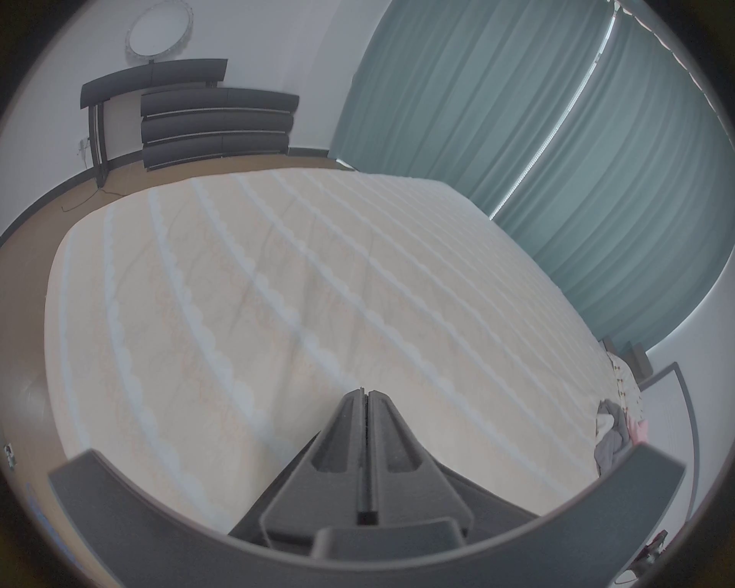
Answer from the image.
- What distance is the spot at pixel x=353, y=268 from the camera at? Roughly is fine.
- The camera is 265 millimetres from the spot at pixel x=353, y=268.
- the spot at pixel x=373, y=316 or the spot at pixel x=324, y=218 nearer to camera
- It looks like the spot at pixel x=373, y=316 is nearer.
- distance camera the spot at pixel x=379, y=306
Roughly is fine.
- 242 millimetres from the camera.
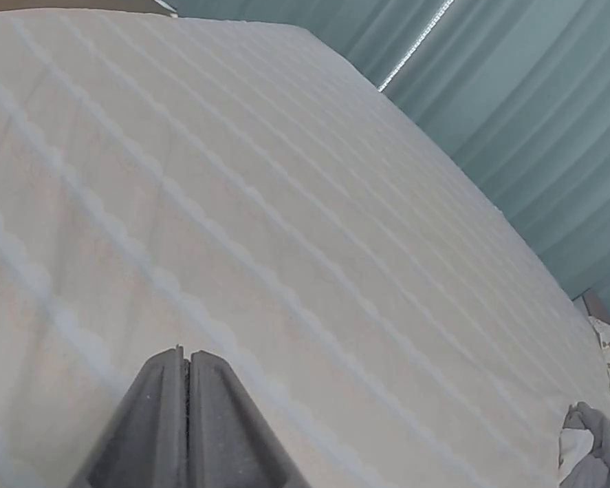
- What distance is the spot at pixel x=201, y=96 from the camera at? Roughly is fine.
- The camera is 425 millimetres from the spot at pixel x=201, y=96.
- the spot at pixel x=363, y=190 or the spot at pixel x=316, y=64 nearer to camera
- It looks like the spot at pixel x=363, y=190 is nearer.
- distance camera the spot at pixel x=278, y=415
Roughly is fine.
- 254 millimetres from the camera.
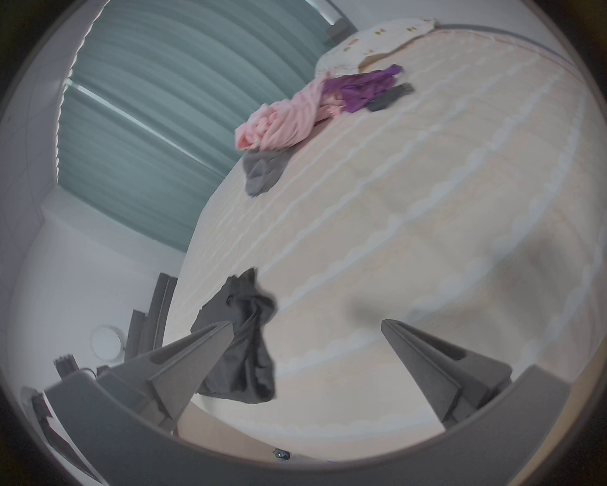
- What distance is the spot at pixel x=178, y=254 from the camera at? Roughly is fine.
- The camera is 2265 millimetres from the spot at pixel x=178, y=254.
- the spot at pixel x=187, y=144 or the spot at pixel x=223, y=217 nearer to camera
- It looks like the spot at pixel x=223, y=217 is nearer.
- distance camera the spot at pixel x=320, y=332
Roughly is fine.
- 157 millimetres from the camera.
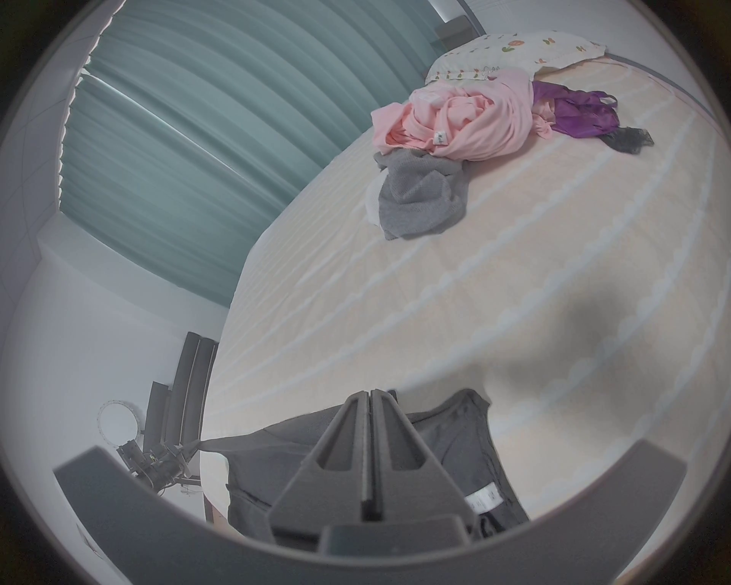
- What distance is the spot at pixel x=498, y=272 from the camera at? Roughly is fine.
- The camera is 182 millimetres from the spot at pixel x=498, y=272.
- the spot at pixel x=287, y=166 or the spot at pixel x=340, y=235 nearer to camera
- It looks like the spot at pixel x=340, y=235 is nearer.
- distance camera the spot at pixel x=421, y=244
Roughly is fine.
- 269 millimetres from the camera.
